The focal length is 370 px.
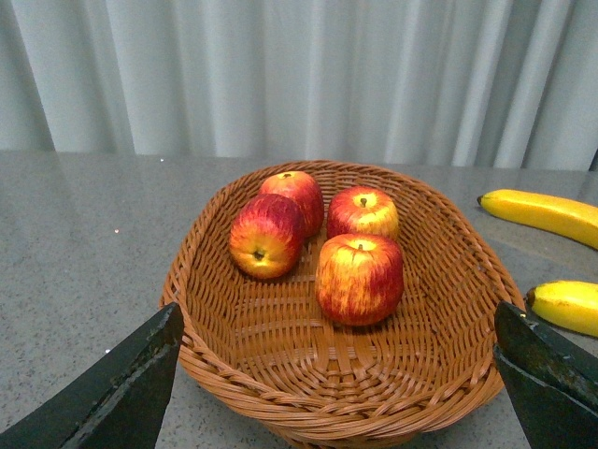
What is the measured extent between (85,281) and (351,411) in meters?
0.30

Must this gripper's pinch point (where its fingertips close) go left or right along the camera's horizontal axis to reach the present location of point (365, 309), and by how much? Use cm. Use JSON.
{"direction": "right", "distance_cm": 3.8}

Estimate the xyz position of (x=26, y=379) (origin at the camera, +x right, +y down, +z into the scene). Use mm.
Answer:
(-190, 104, 258)

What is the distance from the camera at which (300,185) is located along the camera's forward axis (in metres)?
0.37

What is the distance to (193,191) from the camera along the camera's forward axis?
0.54 metres

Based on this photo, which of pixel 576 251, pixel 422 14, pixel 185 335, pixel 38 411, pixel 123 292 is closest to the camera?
pixel 38 411

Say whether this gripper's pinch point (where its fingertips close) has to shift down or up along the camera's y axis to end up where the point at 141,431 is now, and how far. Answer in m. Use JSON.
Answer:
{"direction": "down", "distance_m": 0.021}

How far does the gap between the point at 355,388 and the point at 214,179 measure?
0.42 m

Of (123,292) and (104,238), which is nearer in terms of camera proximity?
(123,292)

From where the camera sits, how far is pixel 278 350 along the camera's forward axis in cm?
26.8

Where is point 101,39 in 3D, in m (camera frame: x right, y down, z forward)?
(-0.322, -0.310, 0.602)

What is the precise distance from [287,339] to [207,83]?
1.604 feet

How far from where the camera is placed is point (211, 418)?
234 mm

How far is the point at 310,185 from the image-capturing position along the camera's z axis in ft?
1.22

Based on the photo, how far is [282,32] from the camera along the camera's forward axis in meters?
0.59

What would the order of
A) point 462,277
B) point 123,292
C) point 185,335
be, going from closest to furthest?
point 185,335 → point 462,277 → point 123,292

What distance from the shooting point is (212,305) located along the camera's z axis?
11.02 inches

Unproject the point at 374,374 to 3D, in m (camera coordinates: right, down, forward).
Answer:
(0.051, 0.098, 0.252)

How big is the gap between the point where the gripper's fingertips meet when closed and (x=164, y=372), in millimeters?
45

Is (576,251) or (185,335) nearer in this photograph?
(185,335)

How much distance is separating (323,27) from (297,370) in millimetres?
505

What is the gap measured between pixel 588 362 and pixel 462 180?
1.880 feet

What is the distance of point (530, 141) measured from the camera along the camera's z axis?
2.132ft

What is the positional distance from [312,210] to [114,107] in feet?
1.63

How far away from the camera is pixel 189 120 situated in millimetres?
678

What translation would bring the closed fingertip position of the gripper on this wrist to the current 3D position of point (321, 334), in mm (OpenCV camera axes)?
(9, 58, 183)

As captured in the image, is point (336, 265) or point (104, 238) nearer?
point (336, 265)
